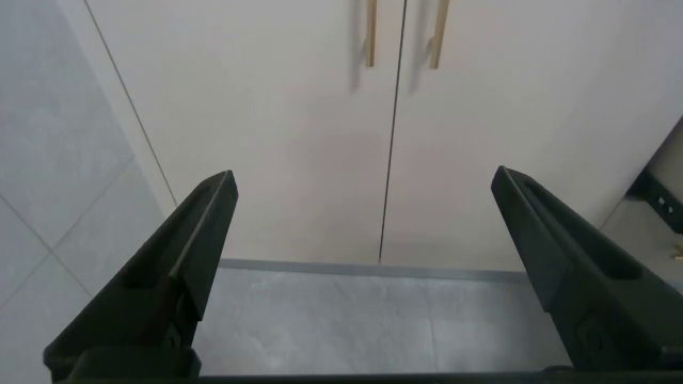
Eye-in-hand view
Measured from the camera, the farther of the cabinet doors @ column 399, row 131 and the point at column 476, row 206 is the point at column 476, row 206.
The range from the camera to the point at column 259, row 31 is 16in.
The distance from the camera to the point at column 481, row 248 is 26in.
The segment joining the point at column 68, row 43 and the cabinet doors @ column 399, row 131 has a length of 18in.
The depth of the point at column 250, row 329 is 30in.
